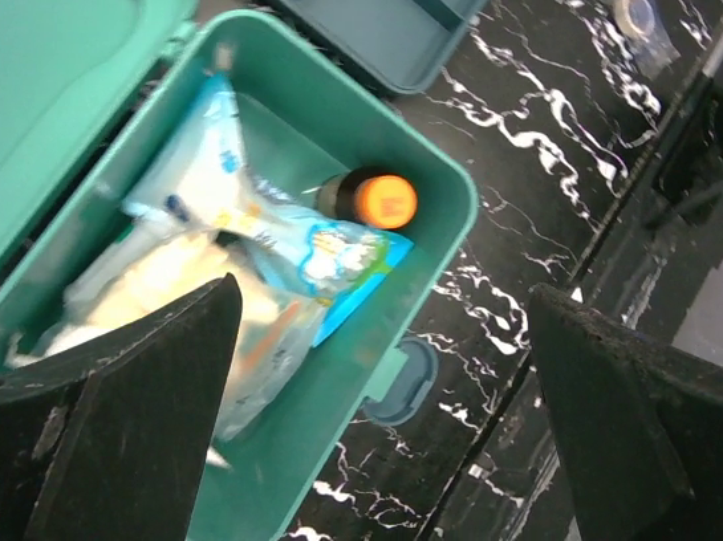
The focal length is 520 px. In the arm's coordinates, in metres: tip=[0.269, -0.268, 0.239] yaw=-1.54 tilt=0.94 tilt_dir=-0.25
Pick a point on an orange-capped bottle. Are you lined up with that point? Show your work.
Orange-capped bottle: at (372, 196)
Where the gripper would land if lowered straight down: (290, 263)
Offset right in the picture ≈ 0.038 m
Offset up in the picture ≈ 0.036 m
Picture right, in the arm's axes = (cos(yaw), sin(yaw)) = (cos(-1.54), sin(-1.54)) = (0.031, -1.000)
Picture up, in the arm's axes = (-sin(yaw), cos(yaw)) = (1.000, 0.031)
Move = offset right × picture right + offset up × picture up = 0.038 × (0.031, -1.000) + 0.036 × (1.000, 0.031) = (0.037, -0.037) m
Target = tip + move = (0.269, -0.268) + (0.037, -0.037) = (0.306, -0.305) m
Length of the move = √(0.037² + (-0.037)²) = 0.052 m
Lined up (within 0.02 m)? 0.052 ≥ 0.02, so no
